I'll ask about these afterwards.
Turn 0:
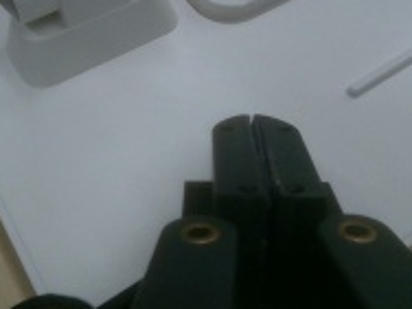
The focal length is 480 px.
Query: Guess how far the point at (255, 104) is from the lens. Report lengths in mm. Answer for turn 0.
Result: 114 mm
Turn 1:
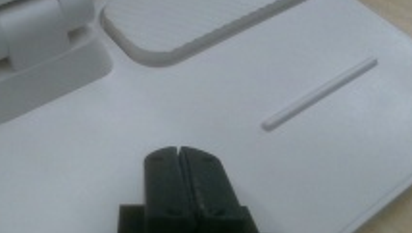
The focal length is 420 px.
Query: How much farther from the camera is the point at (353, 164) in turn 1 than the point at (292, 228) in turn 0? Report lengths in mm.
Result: 56 mm
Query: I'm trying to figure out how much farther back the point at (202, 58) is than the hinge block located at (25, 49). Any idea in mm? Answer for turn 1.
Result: 36 mm
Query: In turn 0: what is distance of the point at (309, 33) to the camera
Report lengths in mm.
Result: 140 mm
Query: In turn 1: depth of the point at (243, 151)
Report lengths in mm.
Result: 129 mm
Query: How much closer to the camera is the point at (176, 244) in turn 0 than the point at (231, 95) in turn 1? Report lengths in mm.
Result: 73 mm
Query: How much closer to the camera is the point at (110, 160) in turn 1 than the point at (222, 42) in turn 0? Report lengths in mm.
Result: 27 mm
